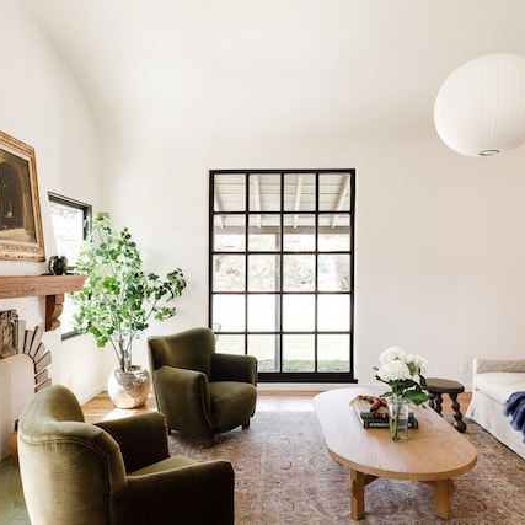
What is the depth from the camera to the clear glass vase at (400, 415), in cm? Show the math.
Edges: (396, 394), (399, 441)
Real size across the line of sight ≈ 28.1 cm
Apparent size = √((399 - 396)² + (441 - 394)²) = 47 px
Focal length ≈ 420 px
Distance = focal length × real size / apparent size = 420 × 28.1 / 47 = 251.1 cm
